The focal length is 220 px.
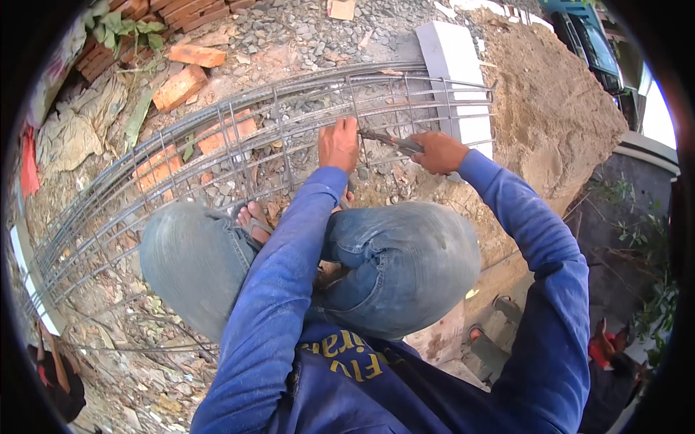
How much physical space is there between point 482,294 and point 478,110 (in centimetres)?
87.4

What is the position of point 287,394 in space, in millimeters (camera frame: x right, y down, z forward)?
(-64, 183, 190)

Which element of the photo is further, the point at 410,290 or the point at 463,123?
the point at 463,123

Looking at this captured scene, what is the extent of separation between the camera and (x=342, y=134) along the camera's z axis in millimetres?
411

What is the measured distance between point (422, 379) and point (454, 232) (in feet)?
0.60

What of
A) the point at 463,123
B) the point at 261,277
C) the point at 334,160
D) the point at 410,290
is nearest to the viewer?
the point at 410,290

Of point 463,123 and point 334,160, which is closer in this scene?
point 334,160

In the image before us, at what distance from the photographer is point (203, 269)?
0.649ft

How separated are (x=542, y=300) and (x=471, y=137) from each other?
619 millimetres

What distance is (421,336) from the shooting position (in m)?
0.89

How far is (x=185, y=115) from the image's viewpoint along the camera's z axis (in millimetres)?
420

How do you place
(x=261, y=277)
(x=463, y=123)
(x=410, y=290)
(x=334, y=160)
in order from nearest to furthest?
(x=410, y=290), (x=261, y=277), (x=334, y=160), (x=463, y=123)

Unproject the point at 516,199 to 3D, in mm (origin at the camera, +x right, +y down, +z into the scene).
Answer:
(242, -43, 244)

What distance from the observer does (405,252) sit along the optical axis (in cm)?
21.3

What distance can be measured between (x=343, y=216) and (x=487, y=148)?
639 mm

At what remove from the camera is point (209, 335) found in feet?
0.75

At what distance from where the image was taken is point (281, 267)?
0.27 metres

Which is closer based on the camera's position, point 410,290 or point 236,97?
point 410,290

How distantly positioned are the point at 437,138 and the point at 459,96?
398 mm

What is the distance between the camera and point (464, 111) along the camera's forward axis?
0.57 meters

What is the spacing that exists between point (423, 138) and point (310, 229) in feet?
0.85

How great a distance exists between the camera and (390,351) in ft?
1.03

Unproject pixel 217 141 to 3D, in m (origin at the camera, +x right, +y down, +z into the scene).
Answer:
(-0.325, -0.225, 0.464)
